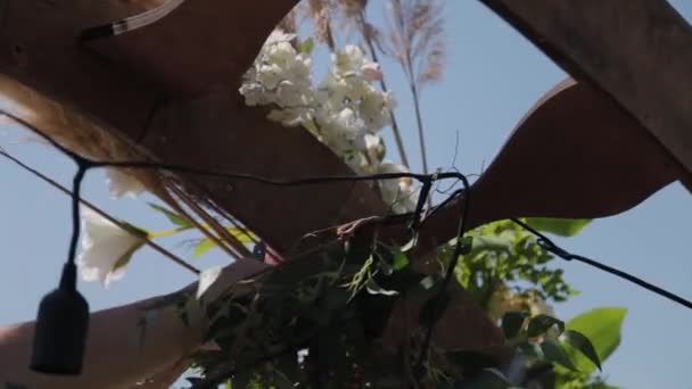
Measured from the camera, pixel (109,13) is 2.09 meters away.
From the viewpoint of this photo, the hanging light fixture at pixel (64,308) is 1.61 meters away.
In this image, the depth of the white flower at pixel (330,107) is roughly 2.20 meters.
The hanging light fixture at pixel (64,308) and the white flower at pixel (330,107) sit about 0.66 meters from each other.
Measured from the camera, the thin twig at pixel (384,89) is 2.27 meters away.
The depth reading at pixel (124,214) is 2.26 meters.
